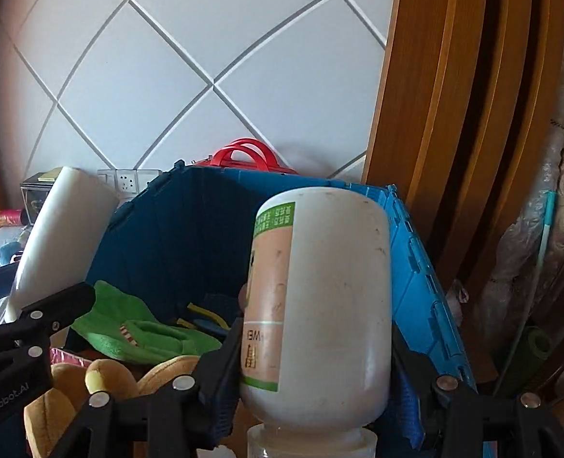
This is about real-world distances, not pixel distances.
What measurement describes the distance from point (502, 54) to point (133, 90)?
0.988 m

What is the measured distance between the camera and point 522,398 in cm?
5.2

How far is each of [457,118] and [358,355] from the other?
2.270 feet

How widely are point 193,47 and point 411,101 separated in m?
0.581

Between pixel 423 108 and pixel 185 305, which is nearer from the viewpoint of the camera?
pixel 185 305

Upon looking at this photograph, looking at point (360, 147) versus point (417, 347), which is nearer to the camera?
point (417, 347)

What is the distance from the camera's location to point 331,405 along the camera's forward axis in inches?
2.77

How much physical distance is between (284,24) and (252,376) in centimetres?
79.8

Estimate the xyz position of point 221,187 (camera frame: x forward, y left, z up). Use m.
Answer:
(0.551, 0.114, 0.079)

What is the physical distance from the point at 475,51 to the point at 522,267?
719 millimetres

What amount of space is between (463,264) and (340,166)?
50.5 cm

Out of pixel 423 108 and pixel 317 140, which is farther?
pixel 317 140

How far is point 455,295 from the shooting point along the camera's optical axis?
0.828 m

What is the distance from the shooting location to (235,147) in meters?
0.691

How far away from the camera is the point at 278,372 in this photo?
0.076 meters

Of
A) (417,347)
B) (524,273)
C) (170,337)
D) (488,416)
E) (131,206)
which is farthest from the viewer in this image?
(524,273)

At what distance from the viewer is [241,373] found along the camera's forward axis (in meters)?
0.087

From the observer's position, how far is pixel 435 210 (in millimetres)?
695

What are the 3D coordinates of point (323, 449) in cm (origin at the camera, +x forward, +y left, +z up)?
(6.8, -1.0, -6.3)

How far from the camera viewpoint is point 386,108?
0.623 metres

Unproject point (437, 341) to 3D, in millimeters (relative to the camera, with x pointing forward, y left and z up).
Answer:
(215, -132, -96)

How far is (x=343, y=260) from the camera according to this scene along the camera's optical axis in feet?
0.286

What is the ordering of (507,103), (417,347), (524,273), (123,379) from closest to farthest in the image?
(123,379) → (417,347) → (507,103) → (524,273)
